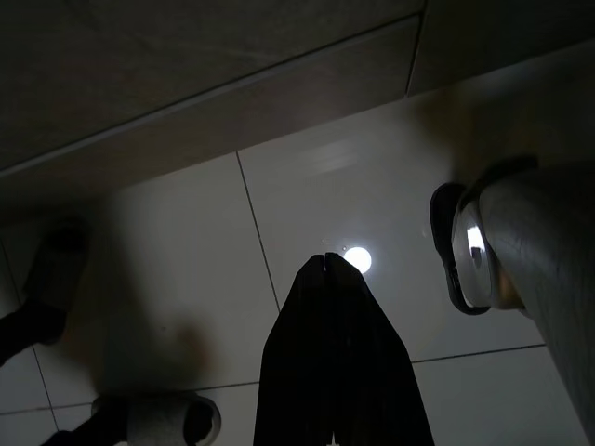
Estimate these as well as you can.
Which is closer to the camera if you compare the spot at (x=278, y=256) and the spot at (x=118, y=100)?
a) the spot at (x=278, y=256)
b) the spot at (x=118, y=100)
Answer: b
which is deeper the spot at (x=429, y=165) or the spot at (x=265, y=50)
a) the spot at (x=429, y=165)
b) the spot at (x=265, y=50)
Answer: a
Which is at less depth: the spot at (x=218, y=90) or the spot at (x=317, y=240)?
a) the spot at (x=317, y=240)
b) the spot at (x=218, y=90)
Answer: b
Please determine how far apart the spot at (x=265, y=50) and the spot at (x=118, y=100) are.
a) 8.8 cm
b) 29.2 cm
c) 19.6 cm
d) 13.1 cm
Answer: d
Depth to the spot at (x=388, y=195), please.
a) 103.4 cm
b) 58.5 cm
Answer: b
